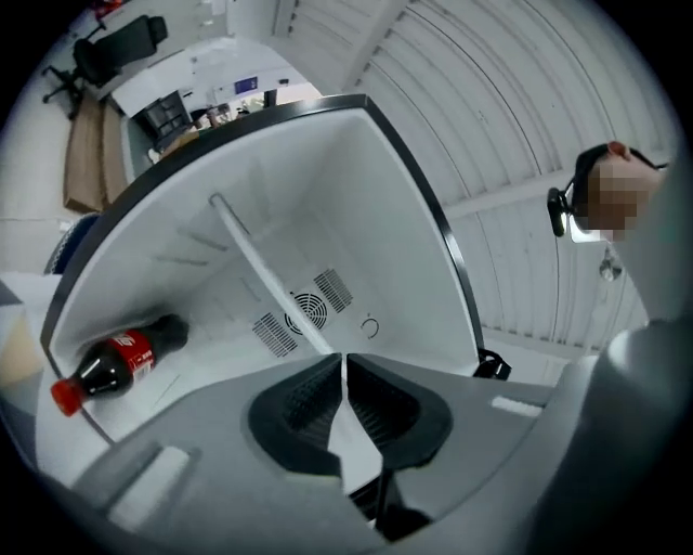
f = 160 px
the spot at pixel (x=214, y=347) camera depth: 242 millimetres.
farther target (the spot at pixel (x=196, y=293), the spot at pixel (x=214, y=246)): The spot at pixel (x=196, y=293).
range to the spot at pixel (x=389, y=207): 172 millimetres.
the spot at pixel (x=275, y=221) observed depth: 269 millimetres.
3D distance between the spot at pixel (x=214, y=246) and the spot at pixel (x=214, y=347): 194 millimetres.
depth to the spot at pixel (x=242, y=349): 262 millimetres.
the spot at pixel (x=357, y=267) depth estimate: 328 millimetres.
